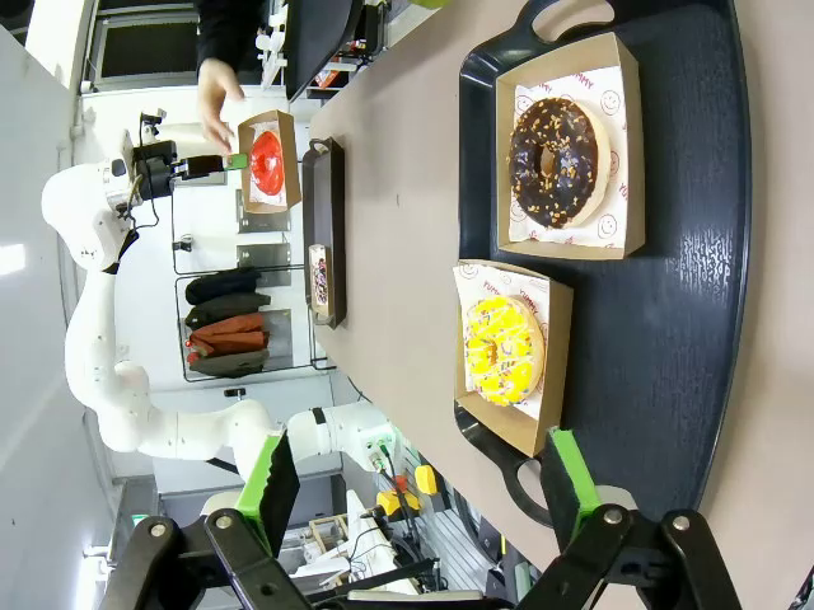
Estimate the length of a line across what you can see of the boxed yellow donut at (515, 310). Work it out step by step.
Real size ~ 14.9 cm
Opposite edges: (501, 438), (514, 265)
Size in pixels = sqrt((514 - 501)**2 + (438 - 265)**2) = 173 px
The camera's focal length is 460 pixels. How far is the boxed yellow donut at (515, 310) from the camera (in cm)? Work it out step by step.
Distance from the camera = focal length * real size / size in pixels = 460 * 14.9 / 173 = 39.6 cm
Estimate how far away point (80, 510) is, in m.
2.774
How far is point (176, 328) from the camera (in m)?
3.839
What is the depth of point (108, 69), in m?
3.184
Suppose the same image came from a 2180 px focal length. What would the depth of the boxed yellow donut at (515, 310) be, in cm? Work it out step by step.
Distance from the camera = focal length * real size / size in pixels = 2180 * 14.9 / 173 = 187.8 cm
